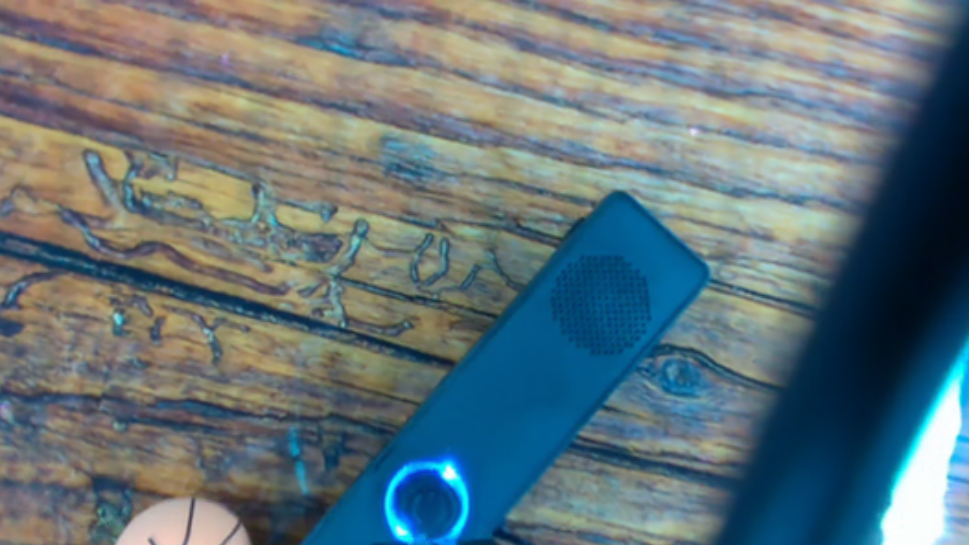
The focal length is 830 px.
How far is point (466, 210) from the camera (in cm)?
40.9
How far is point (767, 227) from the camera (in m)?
0.42
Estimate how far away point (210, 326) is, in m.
0.40
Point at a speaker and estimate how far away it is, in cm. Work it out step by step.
Location: (503, 413)
Opposite edges: (438, 387), (539, 474)
Size in pixels = √((539 − 438)² + (474 − 387)²) = 133 px
Real size ≈ 5.7 cm
Depth = focal length × real size ÷ size in pixels = 830 × 5.7 ÷ 133 = 35.6 cm
